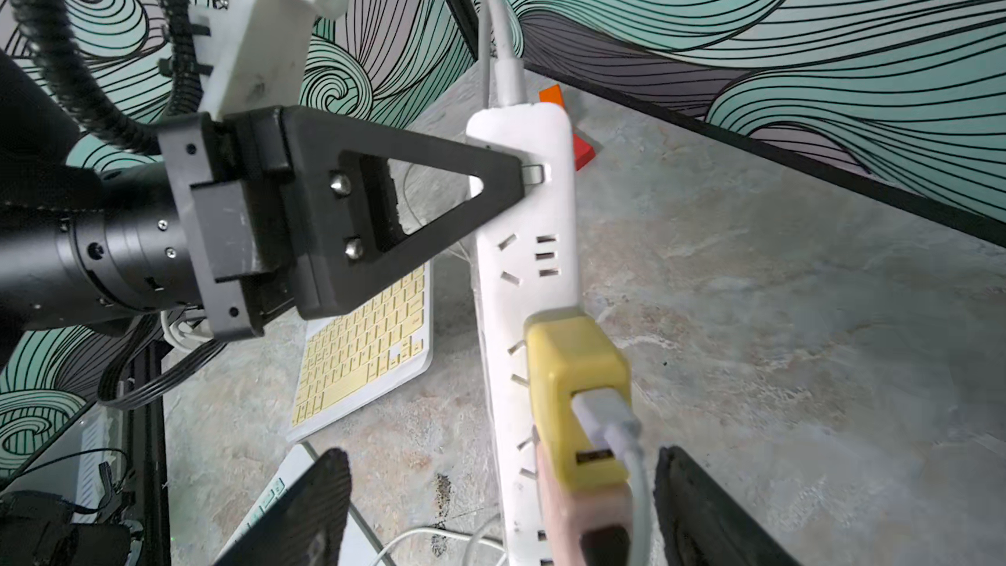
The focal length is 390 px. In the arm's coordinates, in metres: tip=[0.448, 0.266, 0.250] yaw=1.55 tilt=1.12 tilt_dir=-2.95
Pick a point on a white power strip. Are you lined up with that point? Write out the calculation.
White power strip: pixel (527, 263)
Going straight down, the gripper lands at: (542, 487)
Offset right in the picture ≈ 0.001 m
Offset up in the picture ≈ 0.073 m
Picture right, in the arm's axes = (cos(yaw), sin(yaw)) = (cos(1.55), sin(1.55)) = (0.021, 1.000)
Picture up, in the arm's axes = (-sin(yaw), cos(yaw)) = (-1.000, 0.021)
Move = offset right * picture right + offset up * picture up = 0.001 * (0.021, 1.000) + 0.073 * (-1.000, 0.021) = (-0.073, 0.003) m
New position = tip + move = (0.448, 0.266) + (-0.073, 0.003) = (0.375, 0.269) m
Length of the move = sqrt((-0.073)^2 + 0.003^2) = 0.073 m
Lined up (within 0.02 m)? 0.073 >= 0.02, so no
